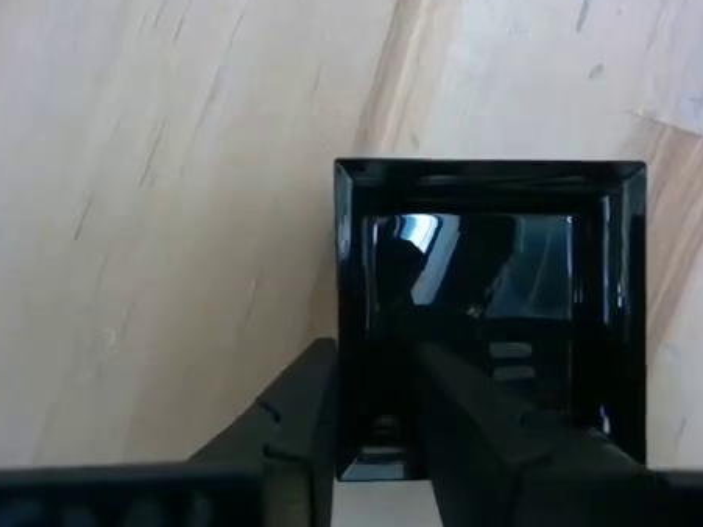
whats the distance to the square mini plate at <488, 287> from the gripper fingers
I estimate 1.1 inches.
